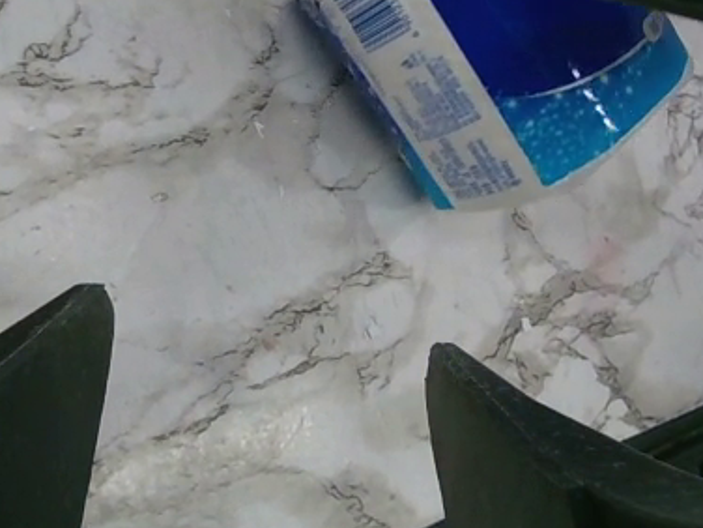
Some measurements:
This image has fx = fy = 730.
(1) depth of the surface at column 38, row 221
I need it in cm.
Solution: 23.2 cm
(2) the camera and the surface at column 520, row 257 less than 15 cm apart?
Solution: no
(3) Any idea how far the surface at column 255, row 206 is from the surface at column 38, row 221, in cm?
Solution: 8.2 cm
(4) Is the surface at column 255, row 206 more in the foreground than the surface at column 604, row 322?
Solution: yes
(5) Report the depth value at the surface at column 447, row 180. I need it in cm.
Solution: 28.8 cm
(6) Please tell me the depth of the surface at column 442, row 70 as seen from the camera. I need it in cm.
Solution: 25.3 cm
(7) Along the viewing direction, how far away is the surface at column 473, row 19, in cm?
Solution: 24.1 cm
(8) What's the spatial distance between the surface at column 447, row 180 and the surface at column 442, row 70, in cm?
Solution: 4.9 cm
